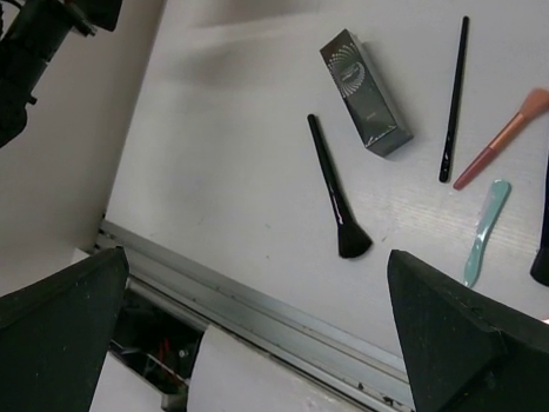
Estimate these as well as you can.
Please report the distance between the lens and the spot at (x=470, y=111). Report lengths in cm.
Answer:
approximately 45.9 cm
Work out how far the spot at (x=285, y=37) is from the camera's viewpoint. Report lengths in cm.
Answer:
approximately 64.1 cm
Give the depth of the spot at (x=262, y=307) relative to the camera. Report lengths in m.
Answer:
approximately 0.589 m
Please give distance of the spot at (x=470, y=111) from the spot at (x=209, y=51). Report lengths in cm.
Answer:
approximately 44.2 cm
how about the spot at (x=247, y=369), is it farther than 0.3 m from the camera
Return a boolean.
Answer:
true
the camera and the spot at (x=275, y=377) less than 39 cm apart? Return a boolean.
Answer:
false
